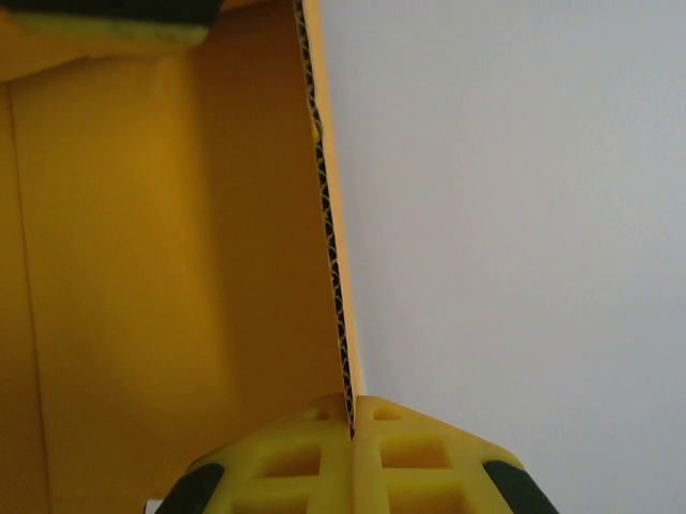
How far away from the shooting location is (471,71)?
1.069ft

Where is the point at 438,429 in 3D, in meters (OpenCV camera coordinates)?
(0.016, 0.031, 0.073)

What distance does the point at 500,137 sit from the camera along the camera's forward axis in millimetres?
331

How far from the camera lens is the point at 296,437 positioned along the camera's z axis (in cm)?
7.3

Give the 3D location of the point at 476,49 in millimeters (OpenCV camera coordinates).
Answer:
(102, -161, 324)

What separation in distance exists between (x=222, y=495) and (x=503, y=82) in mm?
347

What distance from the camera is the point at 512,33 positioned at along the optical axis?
32.0 centimetres

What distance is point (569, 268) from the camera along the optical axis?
33.4cm

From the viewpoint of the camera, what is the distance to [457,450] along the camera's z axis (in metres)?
0.067

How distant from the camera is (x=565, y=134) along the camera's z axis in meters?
0.327

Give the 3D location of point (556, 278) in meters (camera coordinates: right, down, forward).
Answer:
(0.170, 0.018, 0.335)

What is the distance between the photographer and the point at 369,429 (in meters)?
0.073

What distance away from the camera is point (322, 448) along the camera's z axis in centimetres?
7.0
